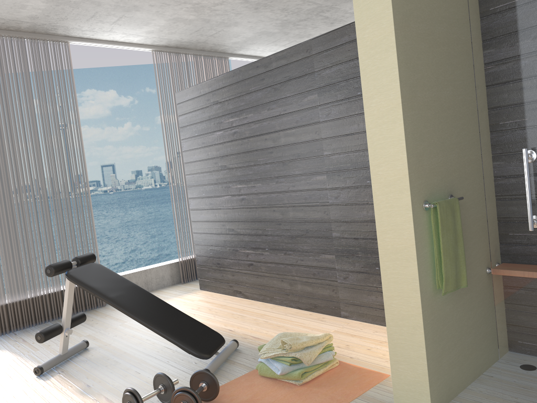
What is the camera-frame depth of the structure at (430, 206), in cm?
218.9
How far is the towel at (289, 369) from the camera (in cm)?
279.4
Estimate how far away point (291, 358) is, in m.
2.772
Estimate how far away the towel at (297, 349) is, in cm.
278.3
